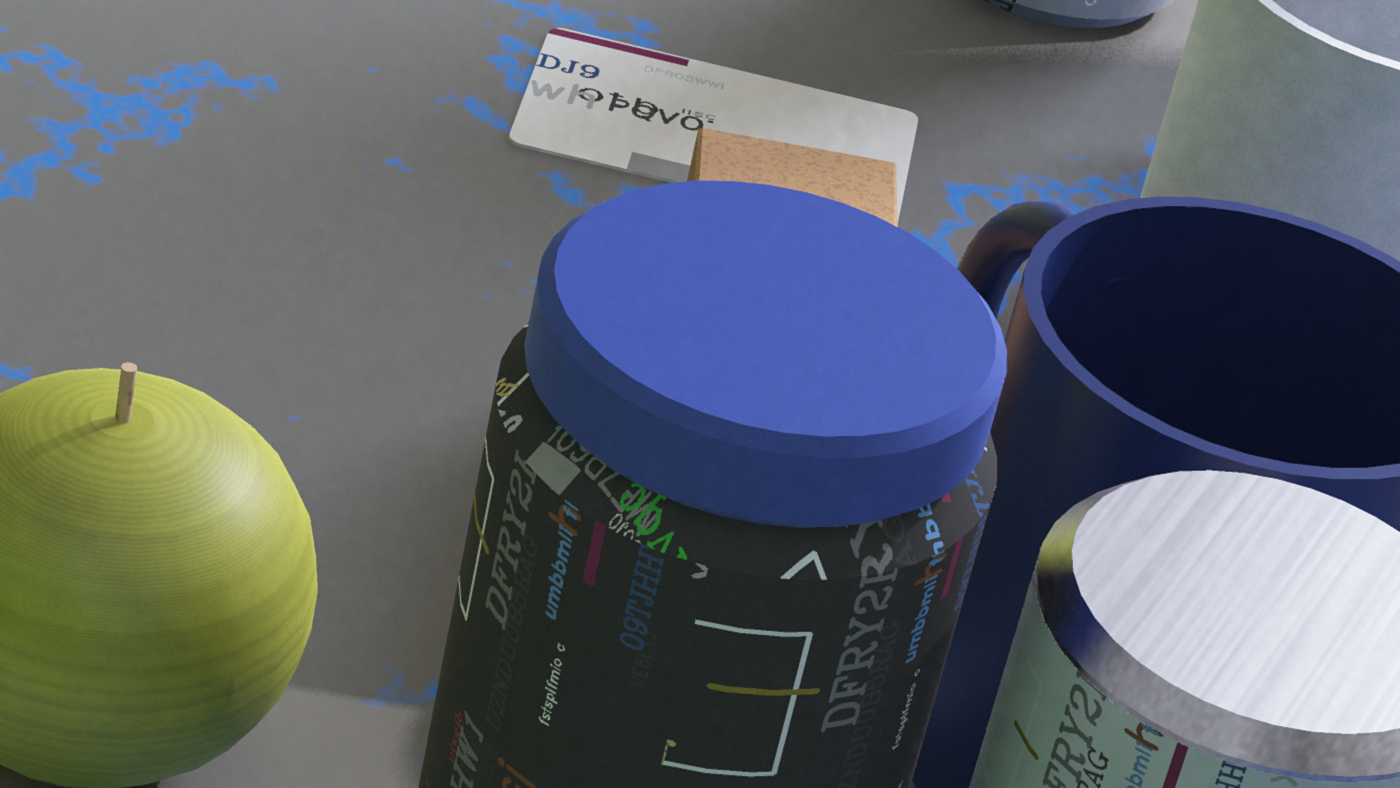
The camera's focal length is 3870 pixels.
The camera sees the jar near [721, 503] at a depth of 50.7 cm.
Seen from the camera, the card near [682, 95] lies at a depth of 86.3 cm.
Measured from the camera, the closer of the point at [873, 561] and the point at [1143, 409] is the point at [873, 561].
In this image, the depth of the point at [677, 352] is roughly 51.3 cm.
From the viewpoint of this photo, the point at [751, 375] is 51.2 cm away.
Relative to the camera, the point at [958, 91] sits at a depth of 89.0 cm.
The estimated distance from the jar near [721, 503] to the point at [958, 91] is 39.6 cm.
